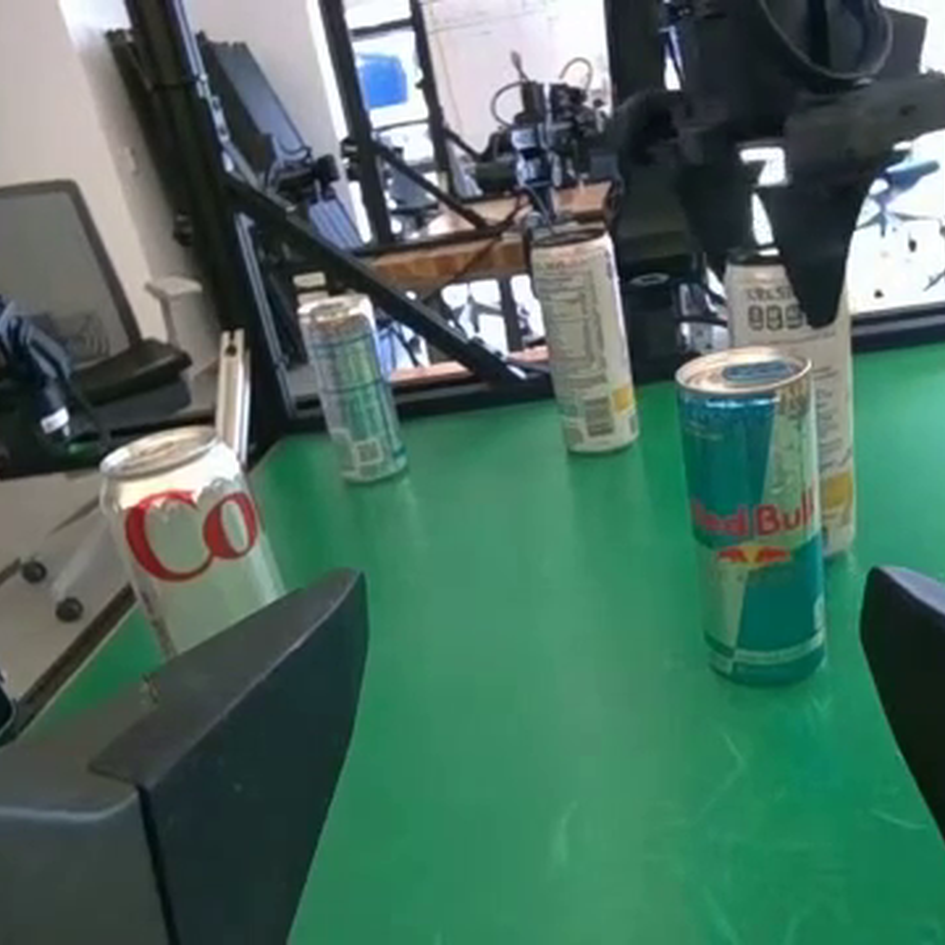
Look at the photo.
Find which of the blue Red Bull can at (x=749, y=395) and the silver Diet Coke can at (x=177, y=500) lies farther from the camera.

It's the silver Diet Coke can.

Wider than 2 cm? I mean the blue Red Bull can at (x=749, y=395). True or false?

True

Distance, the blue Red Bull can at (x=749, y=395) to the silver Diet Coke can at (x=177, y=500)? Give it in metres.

Looks like 0.25 m.

